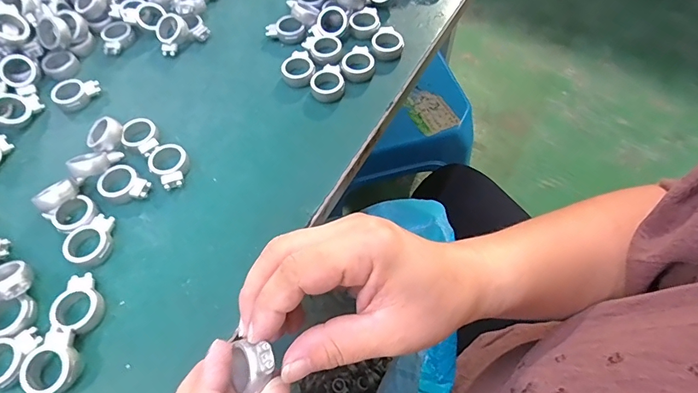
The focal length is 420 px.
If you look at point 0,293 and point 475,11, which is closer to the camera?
point 0,293

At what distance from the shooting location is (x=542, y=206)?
43.09 inches

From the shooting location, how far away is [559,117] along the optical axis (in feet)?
4.009

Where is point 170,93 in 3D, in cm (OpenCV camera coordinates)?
(-14.1, -8.1, 32.9)

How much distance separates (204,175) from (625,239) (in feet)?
0.923

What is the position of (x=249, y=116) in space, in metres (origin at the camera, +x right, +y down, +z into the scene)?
(-0.076, -0.061, 0.317)

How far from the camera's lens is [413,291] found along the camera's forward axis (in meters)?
0.190

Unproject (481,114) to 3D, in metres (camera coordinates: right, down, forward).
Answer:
(0.387, -0.240, 1.221)

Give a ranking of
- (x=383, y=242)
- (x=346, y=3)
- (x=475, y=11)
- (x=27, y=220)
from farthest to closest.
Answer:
(x=475, y=11), (x=346, y=3), (x=27, y=220), (x=383, y=242)

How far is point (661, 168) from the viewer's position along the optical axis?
1.165 meters

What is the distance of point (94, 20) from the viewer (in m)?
0.361

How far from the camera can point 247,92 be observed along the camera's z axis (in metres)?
0.329

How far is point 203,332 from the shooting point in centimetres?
23.6

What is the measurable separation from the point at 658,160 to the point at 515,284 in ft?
4.046

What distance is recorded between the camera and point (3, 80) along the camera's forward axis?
0.322 m

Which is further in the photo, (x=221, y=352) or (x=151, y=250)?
(x=151, y=250)

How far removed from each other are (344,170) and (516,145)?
1027 millimetres

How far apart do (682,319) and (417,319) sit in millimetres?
122

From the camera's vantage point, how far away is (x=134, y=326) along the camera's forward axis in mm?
239

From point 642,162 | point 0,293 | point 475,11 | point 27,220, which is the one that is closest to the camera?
point 0,293

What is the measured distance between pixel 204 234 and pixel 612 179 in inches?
47.72

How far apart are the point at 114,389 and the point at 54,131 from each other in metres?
0.202

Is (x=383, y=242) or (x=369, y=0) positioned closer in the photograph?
(x=383, y=242)
